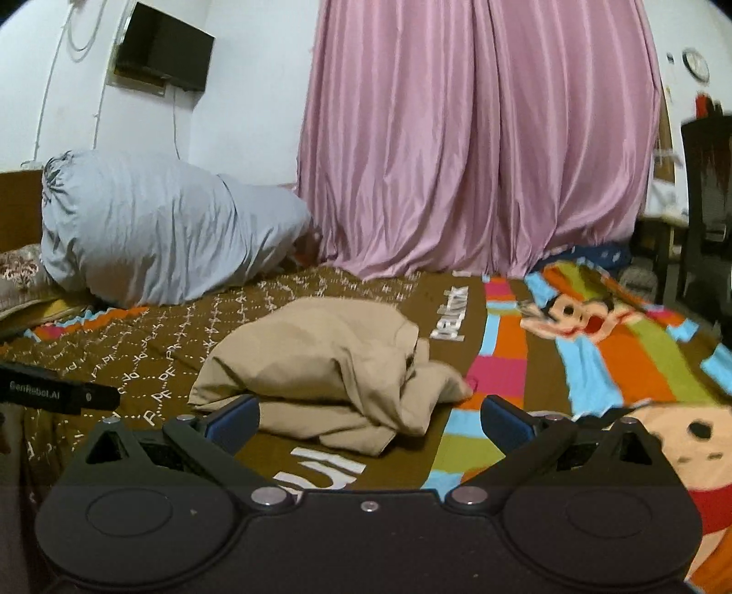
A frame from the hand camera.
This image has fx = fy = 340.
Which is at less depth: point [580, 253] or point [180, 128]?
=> point [580, 253]
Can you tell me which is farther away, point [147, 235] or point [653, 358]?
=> point [147, 235]
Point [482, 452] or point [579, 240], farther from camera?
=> point [579, 240]
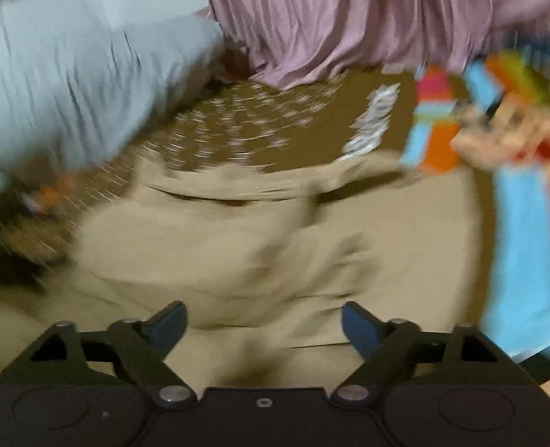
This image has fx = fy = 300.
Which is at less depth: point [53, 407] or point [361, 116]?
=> point [53, 407]
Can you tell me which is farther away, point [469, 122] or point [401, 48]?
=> point [401, 48]
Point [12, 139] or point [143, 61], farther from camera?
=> point [143, 61]
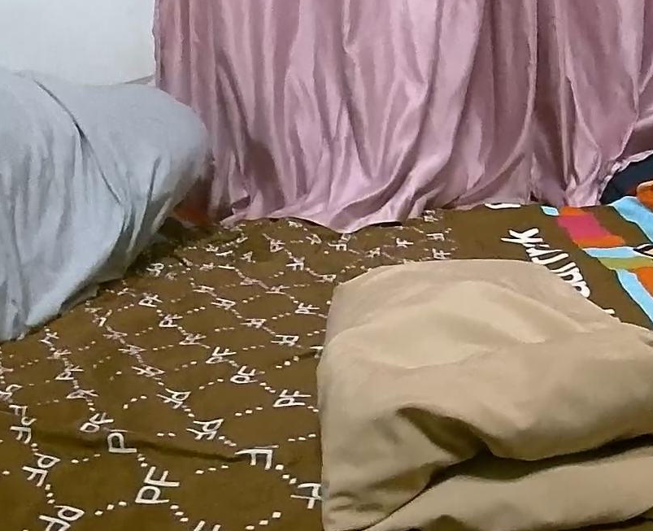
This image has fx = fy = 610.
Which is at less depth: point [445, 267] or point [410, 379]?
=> point [410, 379]
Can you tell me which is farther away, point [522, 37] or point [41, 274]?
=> point [522, 37]
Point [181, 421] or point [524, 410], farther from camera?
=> point [181, 421]
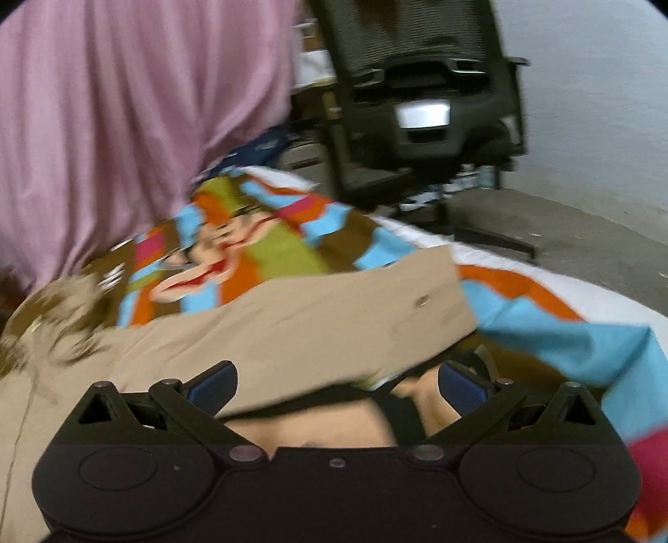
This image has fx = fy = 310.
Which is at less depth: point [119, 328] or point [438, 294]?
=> point [438, 294]
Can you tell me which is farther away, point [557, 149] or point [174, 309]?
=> point [557, 149]
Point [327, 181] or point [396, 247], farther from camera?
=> point [327, 181]
